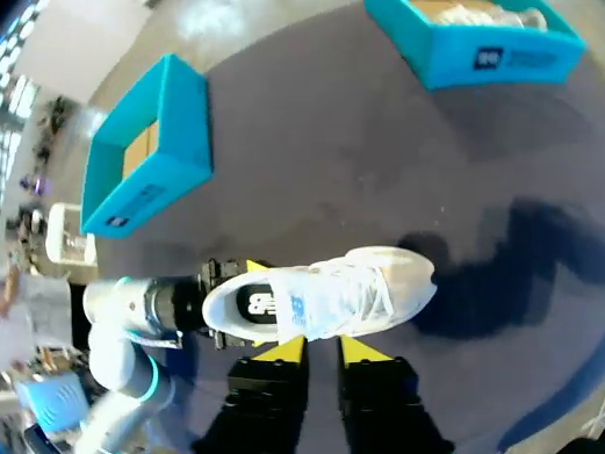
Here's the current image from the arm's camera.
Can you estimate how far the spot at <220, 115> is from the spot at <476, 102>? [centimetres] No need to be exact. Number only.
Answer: 48
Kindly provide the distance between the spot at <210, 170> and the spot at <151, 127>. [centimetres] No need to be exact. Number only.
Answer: 33
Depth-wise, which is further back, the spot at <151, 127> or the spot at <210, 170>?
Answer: spot at <151, 127>
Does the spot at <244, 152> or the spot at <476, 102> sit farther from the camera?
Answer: spot at <244, 152>
